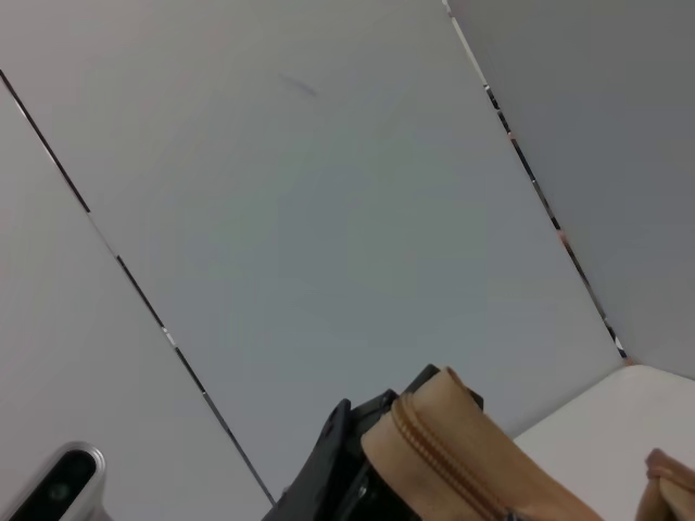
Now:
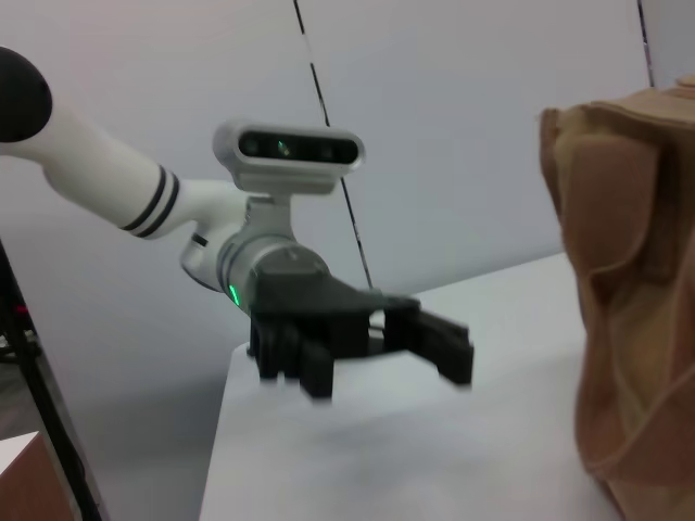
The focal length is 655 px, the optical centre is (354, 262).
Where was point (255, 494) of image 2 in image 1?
out of view
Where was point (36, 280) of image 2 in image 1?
out of view
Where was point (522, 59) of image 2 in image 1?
[399, 232]
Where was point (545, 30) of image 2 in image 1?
[415, 195]
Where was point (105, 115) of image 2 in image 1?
out of view
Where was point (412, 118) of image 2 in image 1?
[291, 334]
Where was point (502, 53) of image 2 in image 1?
[373, 233]
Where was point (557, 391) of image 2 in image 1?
out of view
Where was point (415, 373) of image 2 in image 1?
out of view
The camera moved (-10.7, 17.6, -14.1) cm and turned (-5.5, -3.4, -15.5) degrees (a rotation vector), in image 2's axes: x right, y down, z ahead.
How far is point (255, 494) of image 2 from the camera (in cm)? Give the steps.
In image 1: out of view, so can't triangulate
Estimated depth ≈ 51.5 cm
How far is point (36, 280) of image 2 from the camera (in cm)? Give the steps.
In image 1: out of view, so can't triangulate
Estimated depth ≈ 81.7 cm
